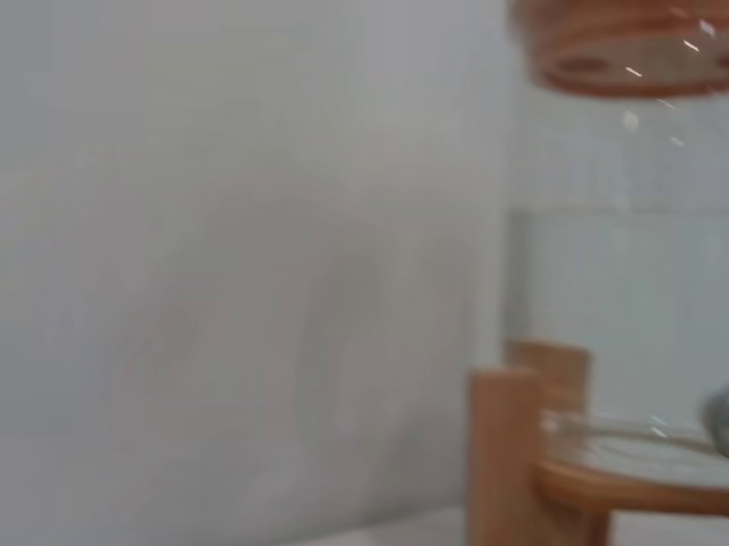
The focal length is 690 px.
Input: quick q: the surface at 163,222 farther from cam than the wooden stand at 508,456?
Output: yes
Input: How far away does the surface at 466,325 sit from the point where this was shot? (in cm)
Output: 54.7
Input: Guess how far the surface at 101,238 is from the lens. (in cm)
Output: 38.3
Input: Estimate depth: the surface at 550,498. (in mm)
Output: 310
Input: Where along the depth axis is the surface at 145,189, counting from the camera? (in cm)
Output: 39.1
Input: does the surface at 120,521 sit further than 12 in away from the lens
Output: yes
